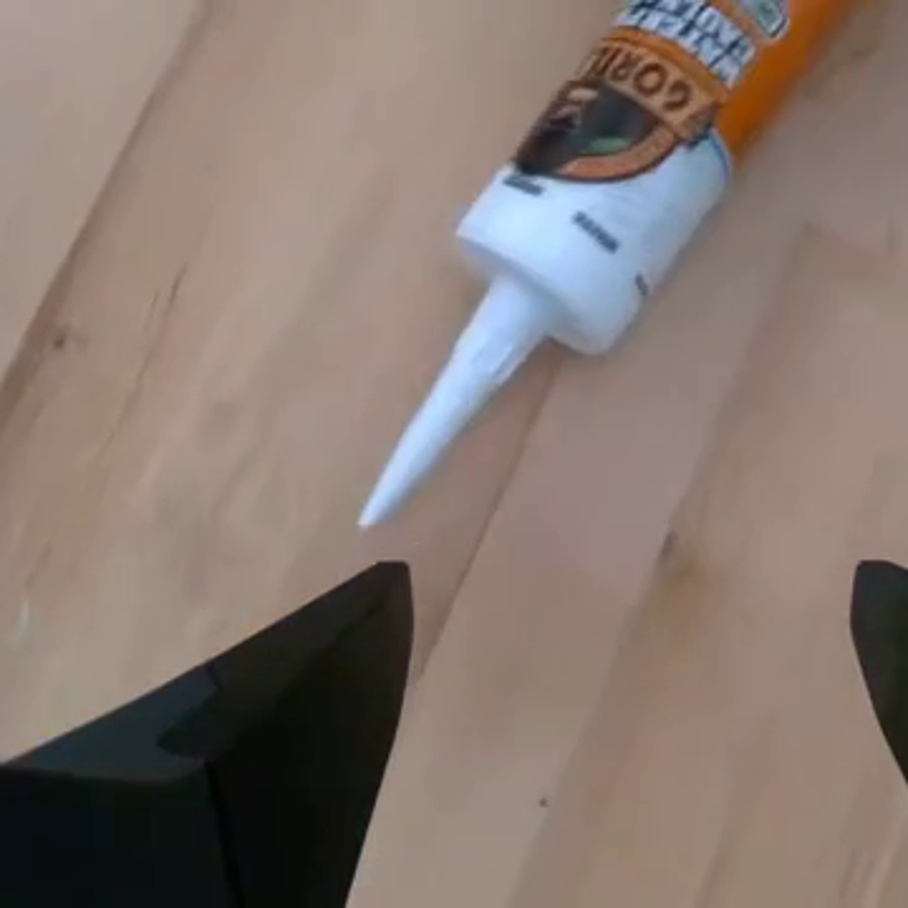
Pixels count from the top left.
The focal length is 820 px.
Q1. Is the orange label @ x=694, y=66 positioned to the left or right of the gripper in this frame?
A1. Right.

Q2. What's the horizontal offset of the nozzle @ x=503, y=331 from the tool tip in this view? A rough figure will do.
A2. 1 inch to the left.

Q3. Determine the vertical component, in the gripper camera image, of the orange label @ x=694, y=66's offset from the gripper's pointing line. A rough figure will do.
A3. 3 inches up.

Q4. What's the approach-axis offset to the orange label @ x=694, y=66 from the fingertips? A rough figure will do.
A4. 5 inches.

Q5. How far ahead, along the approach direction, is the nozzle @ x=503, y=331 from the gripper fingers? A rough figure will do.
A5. 4 inches.

